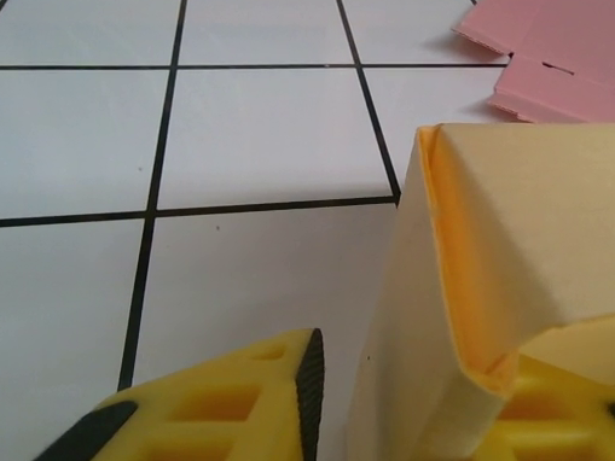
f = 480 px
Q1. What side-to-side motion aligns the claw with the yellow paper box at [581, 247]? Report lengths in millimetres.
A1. Right 26 mm

